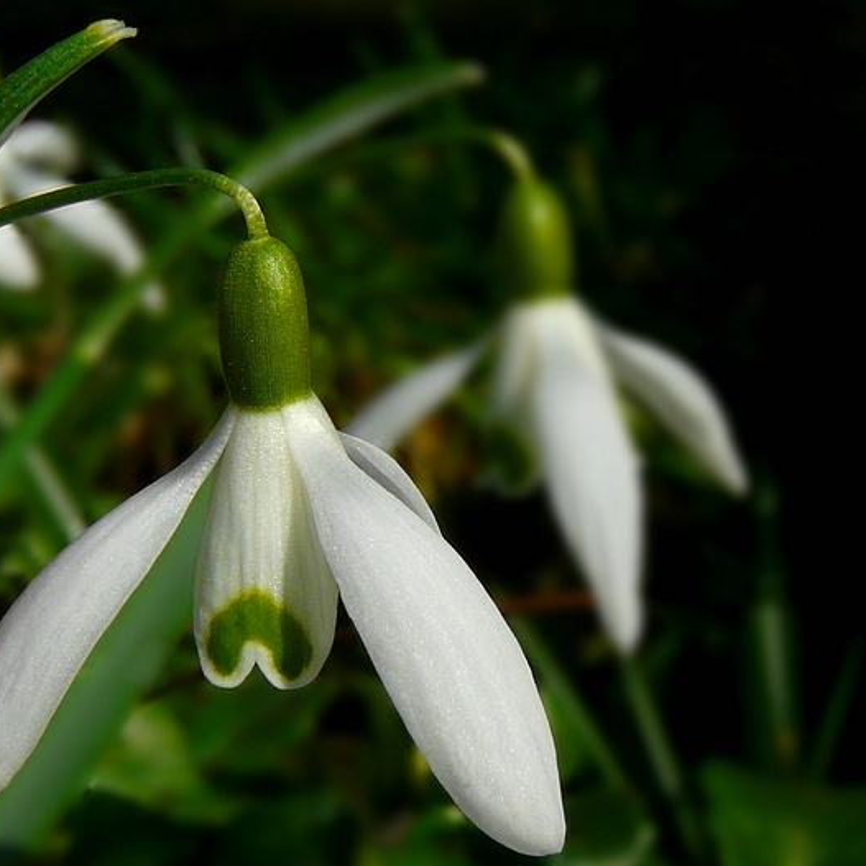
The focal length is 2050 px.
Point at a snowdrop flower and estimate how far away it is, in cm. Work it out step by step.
Location: (281, 589)
Endpoints: (59, 554), (513, 638)
Size in pixels = √((513 − 59)² + (638 − 554)²) = 462 px
Physical size ≈ 2.0 cm
Depth = focal length × physical size ÷ size in pixels = 2050 × 2.0 ÷ 462 = 8.9 cm
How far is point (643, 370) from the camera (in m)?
0.17
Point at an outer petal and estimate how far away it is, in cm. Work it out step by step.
Location: (434, 644)
Endpoints: (296, 405), (556, 852)
Size in pixels = √((556 − 296)² + (852 − 405)²) = 517 px
Physical size ≈ 2.2 cm
Depth = focal length × physical size ÷ size in pixels = 2050 × 2.2 ÷ 517 = 8.7 cm
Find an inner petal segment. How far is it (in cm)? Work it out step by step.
Location: (260, 564)
Endpoints: (253, 413), (276, 686)
Size in pixels = √((276 − 253)² + (686 − 413)²) = 274 px
Physical size ≈ 1.2 cm
Depth = focal length × physical size ÷ size in pixels = 2050 × 1.2 ÷ 274 = 9.0 cm
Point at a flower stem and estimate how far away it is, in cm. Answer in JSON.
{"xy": [91, 194], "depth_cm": 8.0}
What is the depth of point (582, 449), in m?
0.15
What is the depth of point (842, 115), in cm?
20.9
